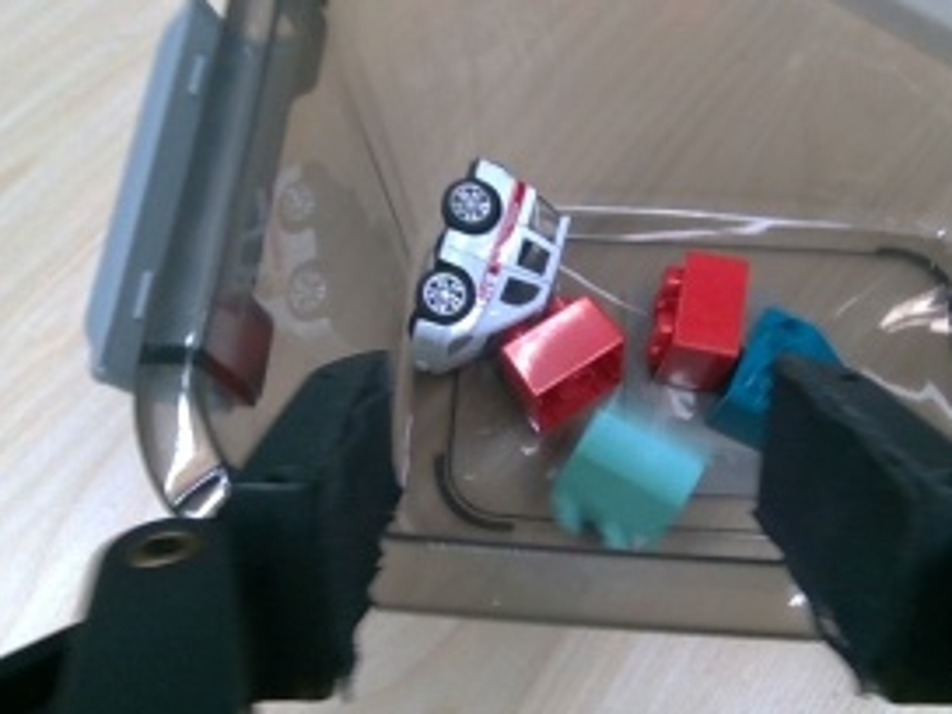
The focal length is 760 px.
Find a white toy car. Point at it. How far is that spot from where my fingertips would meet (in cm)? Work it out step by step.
Where the fingertips would meet: pixel (579, 425), depth ≈ 11.4 cm
White toy car: pixel (484, 285), depth ≈ 21.8 cm
Ahead = object depth − fingertip depth = 21.8 − 11.4 = 10.4 cm
Right of the fingertips ≈ -1.8 cm
Down from the fingertips ≈ -3.3 cm
Distance = √(ahead² + right² + down²) = √(10.4² + (-1.8)² + (-3.3)²) = 11.1 cm
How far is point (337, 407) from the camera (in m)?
0.087
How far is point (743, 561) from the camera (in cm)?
10.5
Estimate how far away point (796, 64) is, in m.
0.298
